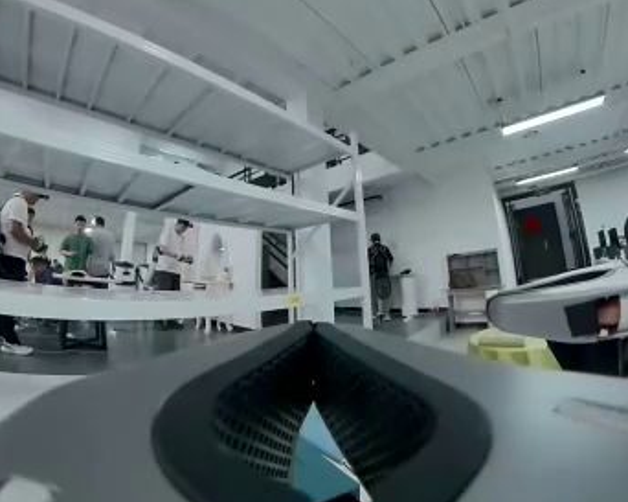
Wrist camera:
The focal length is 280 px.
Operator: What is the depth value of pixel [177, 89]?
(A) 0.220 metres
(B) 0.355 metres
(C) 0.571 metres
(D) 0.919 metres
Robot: D
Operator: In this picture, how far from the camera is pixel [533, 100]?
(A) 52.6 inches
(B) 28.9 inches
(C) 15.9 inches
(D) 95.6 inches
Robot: D
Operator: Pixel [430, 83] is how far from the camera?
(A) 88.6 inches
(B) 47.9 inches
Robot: A
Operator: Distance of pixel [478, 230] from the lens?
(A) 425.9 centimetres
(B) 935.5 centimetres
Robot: A
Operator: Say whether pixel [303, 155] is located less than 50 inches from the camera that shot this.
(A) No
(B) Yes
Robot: A
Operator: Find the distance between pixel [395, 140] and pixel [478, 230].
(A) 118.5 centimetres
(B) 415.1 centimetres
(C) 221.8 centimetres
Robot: C
